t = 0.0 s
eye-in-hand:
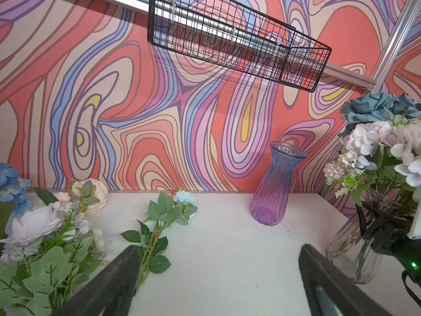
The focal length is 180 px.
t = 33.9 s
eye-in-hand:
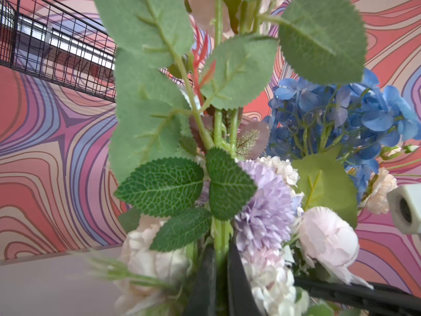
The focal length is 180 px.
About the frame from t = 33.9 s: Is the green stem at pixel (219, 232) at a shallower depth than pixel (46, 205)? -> yes
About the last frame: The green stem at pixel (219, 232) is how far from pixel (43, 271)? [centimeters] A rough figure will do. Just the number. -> 52
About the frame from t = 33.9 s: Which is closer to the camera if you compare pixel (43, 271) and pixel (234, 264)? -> pixel (234, 264)
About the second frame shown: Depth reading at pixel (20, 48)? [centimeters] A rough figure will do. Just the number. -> 36
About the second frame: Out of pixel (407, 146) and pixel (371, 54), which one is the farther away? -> pixel (371, 54)
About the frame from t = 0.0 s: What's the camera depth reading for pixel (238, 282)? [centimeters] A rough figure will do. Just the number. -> 36
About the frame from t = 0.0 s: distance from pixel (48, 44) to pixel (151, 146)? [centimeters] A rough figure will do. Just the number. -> 30
